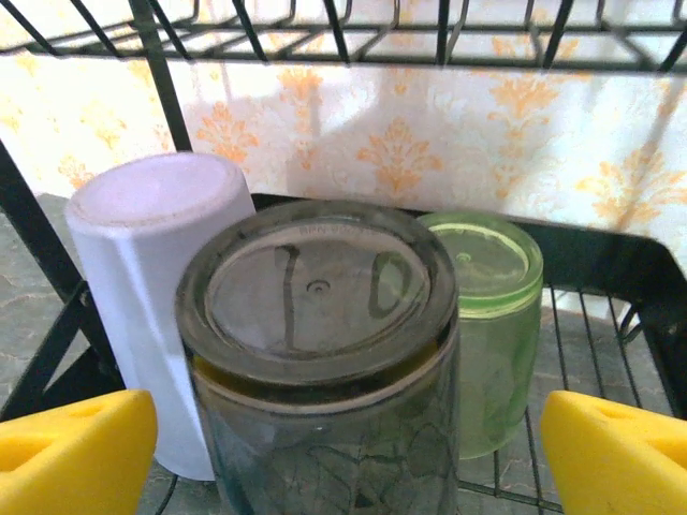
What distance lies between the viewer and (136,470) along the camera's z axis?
0.086 metres

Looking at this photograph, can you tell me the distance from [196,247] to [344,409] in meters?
0.078

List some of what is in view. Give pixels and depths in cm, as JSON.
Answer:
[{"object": "upturned grey cup", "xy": [318, 311], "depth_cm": 8.4}]

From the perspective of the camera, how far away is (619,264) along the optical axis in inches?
10.24

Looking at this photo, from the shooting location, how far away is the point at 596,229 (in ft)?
0.855

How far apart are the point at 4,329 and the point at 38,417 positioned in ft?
1.023

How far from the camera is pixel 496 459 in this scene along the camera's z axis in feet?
0.637

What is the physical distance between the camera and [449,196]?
0.947ft

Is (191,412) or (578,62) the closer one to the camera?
(191,412)

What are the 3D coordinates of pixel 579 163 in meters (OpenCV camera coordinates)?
(0.135, -0.053, 0.244)

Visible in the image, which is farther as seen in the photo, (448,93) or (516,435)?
(448,93)

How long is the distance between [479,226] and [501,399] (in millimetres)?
76

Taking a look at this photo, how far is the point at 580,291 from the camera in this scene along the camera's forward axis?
0.277 m

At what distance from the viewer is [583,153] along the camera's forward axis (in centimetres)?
24.0

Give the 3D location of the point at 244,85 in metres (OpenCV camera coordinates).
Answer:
(-0.075, -0.122, 0.303)

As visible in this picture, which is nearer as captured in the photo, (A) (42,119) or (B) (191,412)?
(B) (191,412)

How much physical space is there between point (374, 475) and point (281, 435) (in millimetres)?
22

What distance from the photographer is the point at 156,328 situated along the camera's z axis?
0.133m
